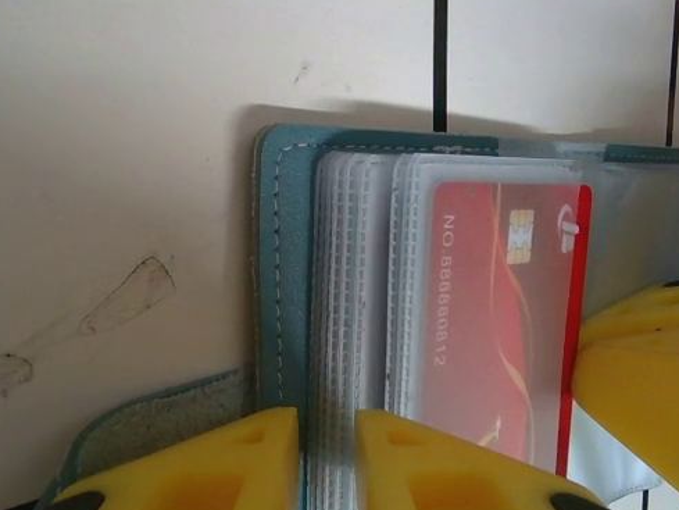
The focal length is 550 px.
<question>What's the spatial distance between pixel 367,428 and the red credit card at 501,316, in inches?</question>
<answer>1.6in.</answer>
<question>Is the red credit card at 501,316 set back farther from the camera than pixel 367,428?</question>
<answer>Yes.</answer>
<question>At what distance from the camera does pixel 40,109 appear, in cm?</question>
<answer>7.1cm.</answer>
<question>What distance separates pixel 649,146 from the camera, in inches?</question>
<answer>6.0in.</answer>
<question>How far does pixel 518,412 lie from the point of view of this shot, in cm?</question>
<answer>11.9cm.</answer>
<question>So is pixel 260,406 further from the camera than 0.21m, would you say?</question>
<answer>No.</answer>
